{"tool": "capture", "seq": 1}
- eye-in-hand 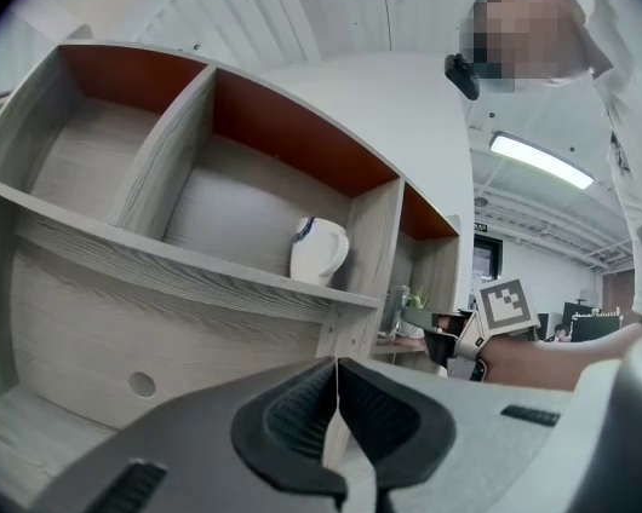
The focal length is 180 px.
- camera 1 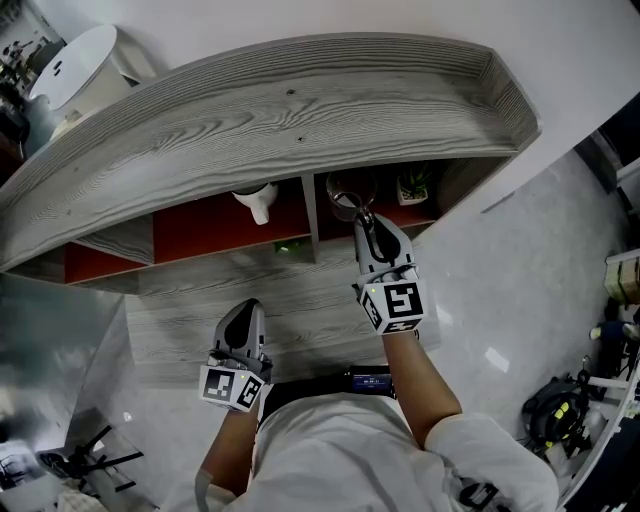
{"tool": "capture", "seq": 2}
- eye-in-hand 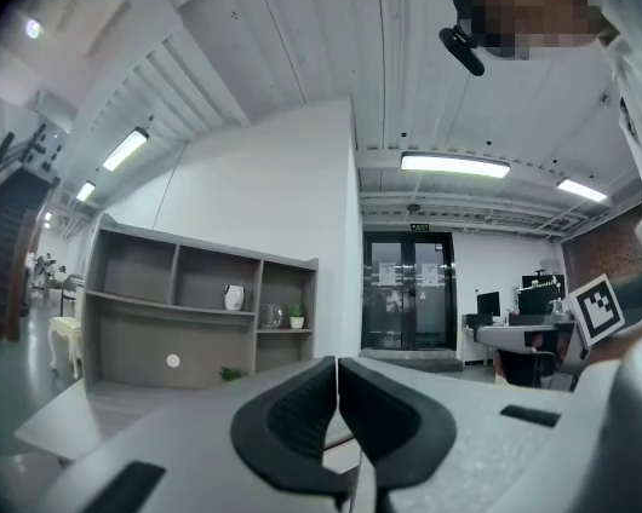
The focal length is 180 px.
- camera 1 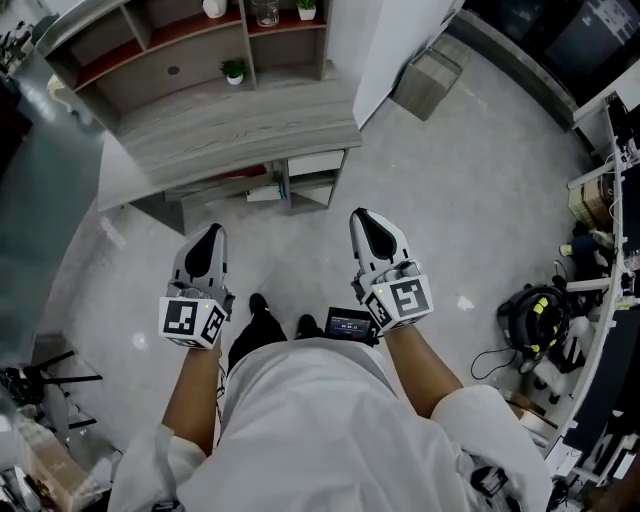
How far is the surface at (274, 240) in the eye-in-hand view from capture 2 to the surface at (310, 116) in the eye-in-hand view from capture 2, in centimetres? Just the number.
115.3
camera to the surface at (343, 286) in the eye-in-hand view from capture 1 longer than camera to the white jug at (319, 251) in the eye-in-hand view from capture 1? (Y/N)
Y.
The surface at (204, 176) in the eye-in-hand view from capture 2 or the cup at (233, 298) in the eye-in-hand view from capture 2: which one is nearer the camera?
cup at (233, 298) in the eye-in-hand view from capture 2
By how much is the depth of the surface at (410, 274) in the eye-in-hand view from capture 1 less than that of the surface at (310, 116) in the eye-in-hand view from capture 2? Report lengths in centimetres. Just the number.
88.6
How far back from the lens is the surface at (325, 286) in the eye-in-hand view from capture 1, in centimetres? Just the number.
26.6
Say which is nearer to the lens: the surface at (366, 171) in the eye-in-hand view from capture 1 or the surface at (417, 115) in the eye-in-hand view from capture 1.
surface at (366, 171) in the eye-in-hand view from capture 1
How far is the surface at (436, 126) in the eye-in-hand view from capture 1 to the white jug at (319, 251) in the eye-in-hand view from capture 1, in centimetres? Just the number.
86.2
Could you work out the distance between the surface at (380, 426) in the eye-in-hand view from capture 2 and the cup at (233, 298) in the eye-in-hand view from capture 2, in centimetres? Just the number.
70.1
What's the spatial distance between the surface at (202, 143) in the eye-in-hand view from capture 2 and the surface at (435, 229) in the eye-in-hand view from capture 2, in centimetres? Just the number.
410.6
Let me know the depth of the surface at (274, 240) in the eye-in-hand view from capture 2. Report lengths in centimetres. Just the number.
109.1
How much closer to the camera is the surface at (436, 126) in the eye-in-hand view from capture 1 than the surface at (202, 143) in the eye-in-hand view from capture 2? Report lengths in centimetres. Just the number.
109.7
